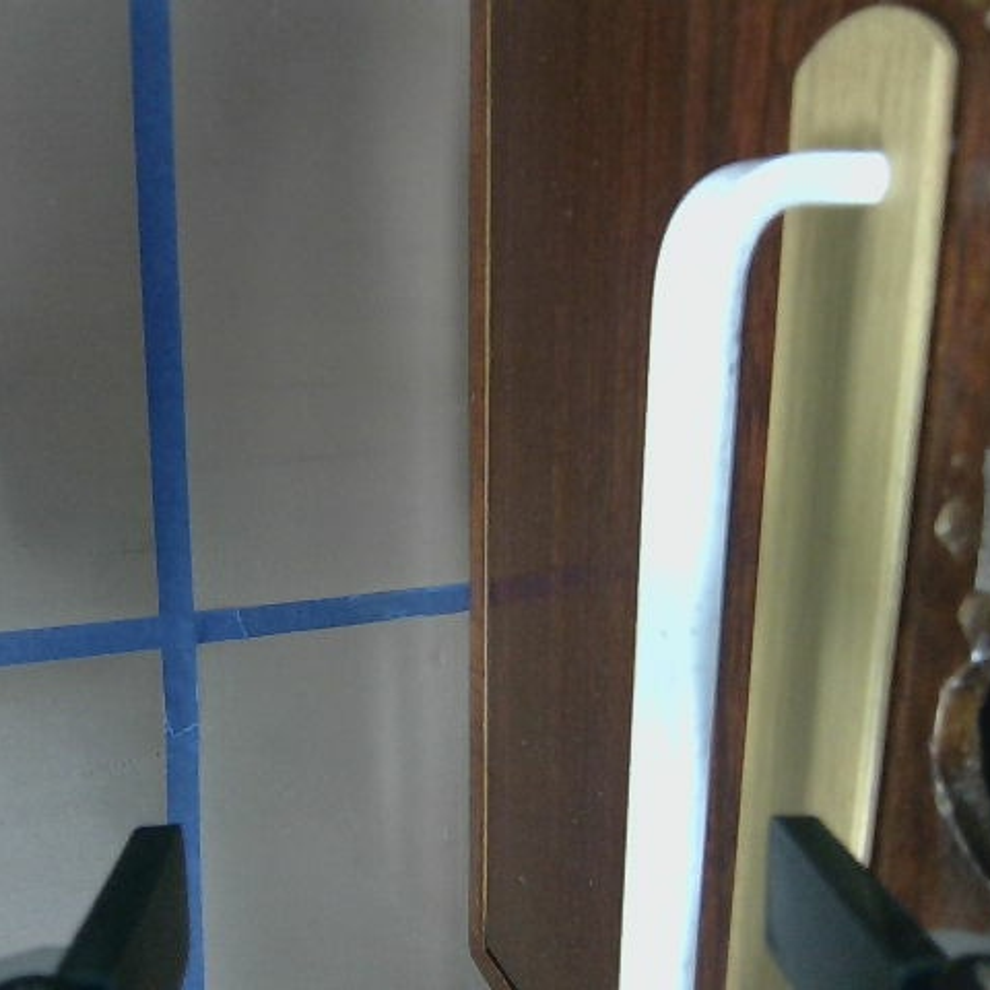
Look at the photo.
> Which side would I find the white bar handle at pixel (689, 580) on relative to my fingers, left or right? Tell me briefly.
In this image, the white bar handle at pixel (689, 580) sits on the gripper's right.
